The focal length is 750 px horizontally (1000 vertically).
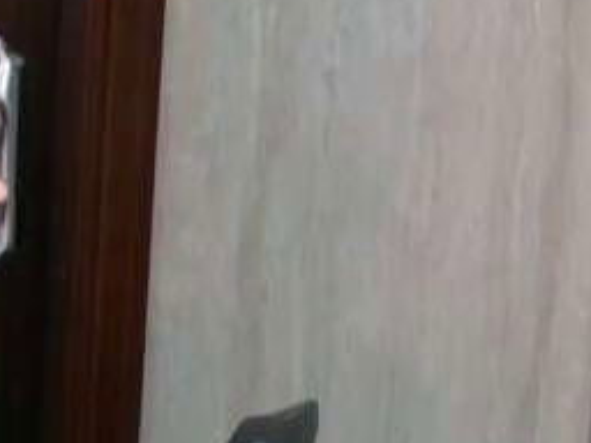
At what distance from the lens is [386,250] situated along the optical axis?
714 millimetres

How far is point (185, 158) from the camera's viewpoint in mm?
651

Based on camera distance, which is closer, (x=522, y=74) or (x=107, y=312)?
(x=107, y=312)

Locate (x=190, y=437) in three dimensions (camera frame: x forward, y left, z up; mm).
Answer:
(683, 83, -137)

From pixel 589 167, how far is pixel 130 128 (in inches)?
18.49

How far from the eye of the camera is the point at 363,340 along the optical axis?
717 millimetres

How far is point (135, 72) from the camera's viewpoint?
0.616m

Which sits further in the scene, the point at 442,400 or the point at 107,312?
the point at 442,400

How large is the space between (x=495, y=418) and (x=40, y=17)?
515mm

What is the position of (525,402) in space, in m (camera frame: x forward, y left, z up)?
(0.784, -0.248, -0.146)

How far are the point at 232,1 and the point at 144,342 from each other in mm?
220

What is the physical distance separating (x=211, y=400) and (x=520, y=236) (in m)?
0.328

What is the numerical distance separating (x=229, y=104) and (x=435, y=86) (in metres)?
0.195

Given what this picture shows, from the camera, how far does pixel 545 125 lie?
752mm

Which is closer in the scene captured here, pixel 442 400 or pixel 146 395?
pixel 146 395

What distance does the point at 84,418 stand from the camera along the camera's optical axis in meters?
0.636

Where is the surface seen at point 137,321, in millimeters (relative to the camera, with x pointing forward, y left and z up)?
(633, 117, -57)

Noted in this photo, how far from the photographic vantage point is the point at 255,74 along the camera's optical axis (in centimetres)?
66.0

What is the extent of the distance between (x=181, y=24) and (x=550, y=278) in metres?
0.421

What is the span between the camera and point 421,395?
2.439 ft

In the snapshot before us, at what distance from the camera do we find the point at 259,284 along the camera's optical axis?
681 mm
